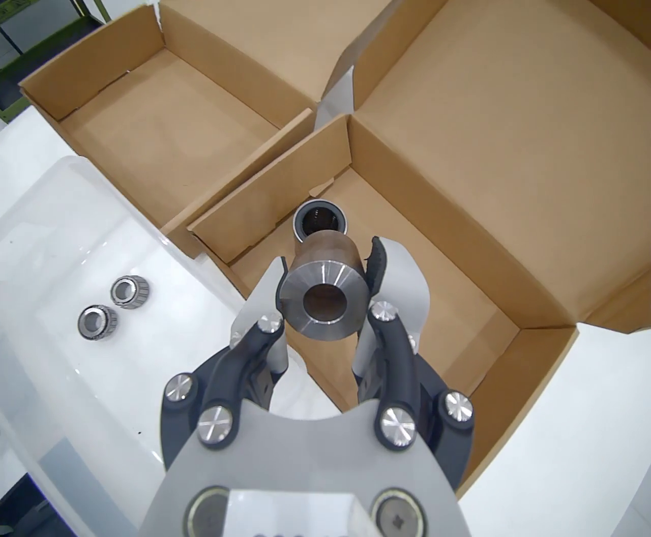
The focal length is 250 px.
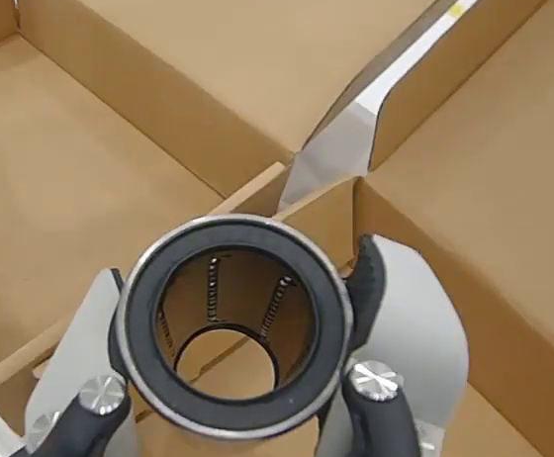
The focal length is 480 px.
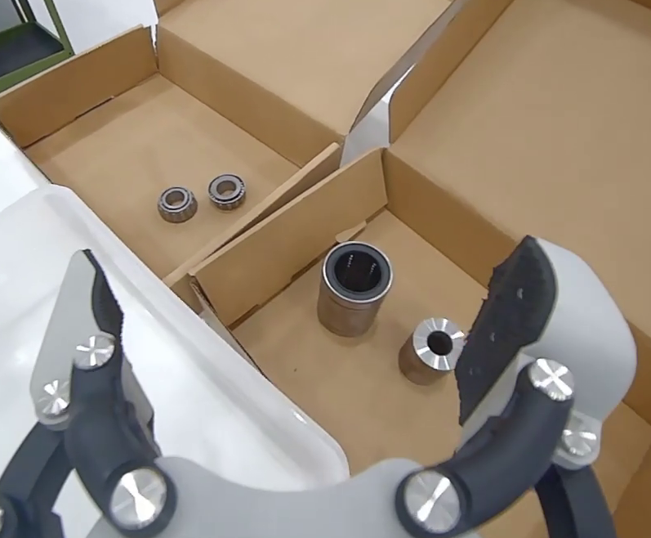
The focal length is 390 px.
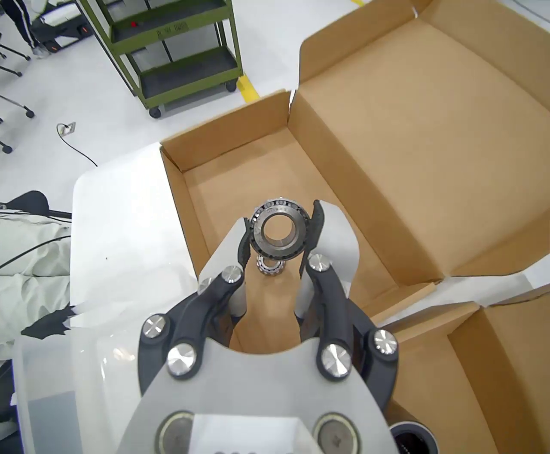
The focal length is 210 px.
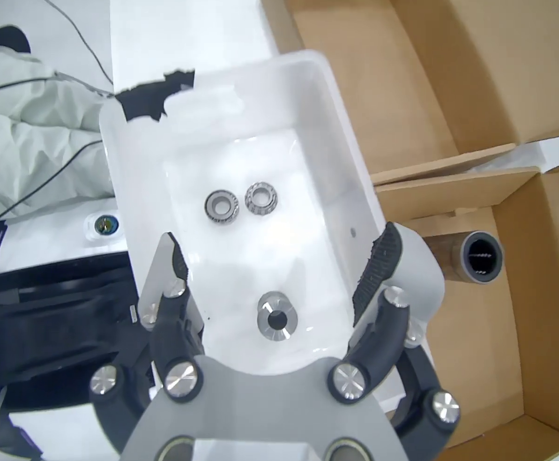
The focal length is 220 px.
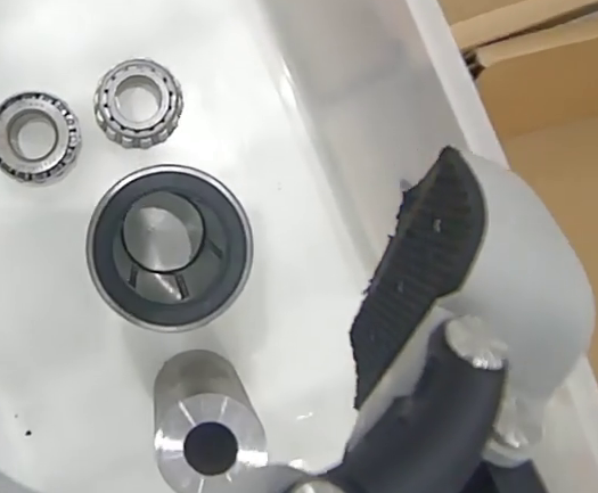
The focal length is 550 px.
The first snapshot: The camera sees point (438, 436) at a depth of 6.1 centimeters.
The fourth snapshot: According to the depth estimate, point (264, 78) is 128.0 centimeters from the camera.
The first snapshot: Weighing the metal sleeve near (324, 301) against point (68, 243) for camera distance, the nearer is the metal sleeve near (324, 301).
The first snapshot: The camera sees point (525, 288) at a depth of 22.4 centimeters.
